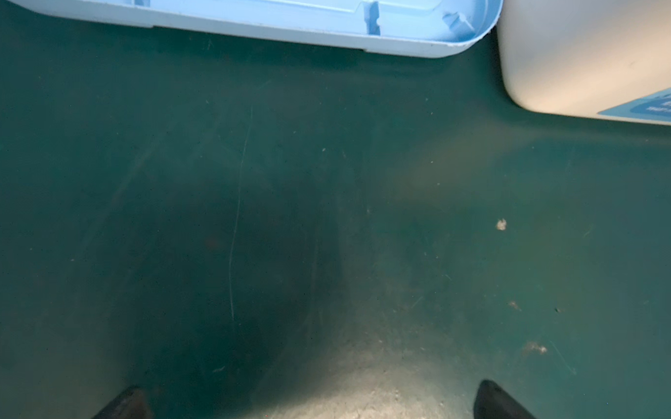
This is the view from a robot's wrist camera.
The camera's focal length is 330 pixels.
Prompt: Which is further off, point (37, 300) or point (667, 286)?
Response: Point (667, 286).

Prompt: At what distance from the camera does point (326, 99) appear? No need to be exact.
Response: Roughly 152 millimeters.

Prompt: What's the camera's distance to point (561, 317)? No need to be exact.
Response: Roughly 180 millimeters.

